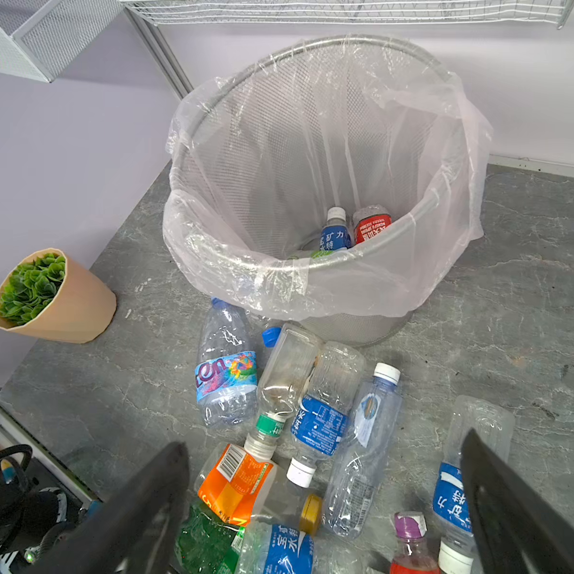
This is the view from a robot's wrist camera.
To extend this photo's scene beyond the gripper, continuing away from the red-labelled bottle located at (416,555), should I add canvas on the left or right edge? left
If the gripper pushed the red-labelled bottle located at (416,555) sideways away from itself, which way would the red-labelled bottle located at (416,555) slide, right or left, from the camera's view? right
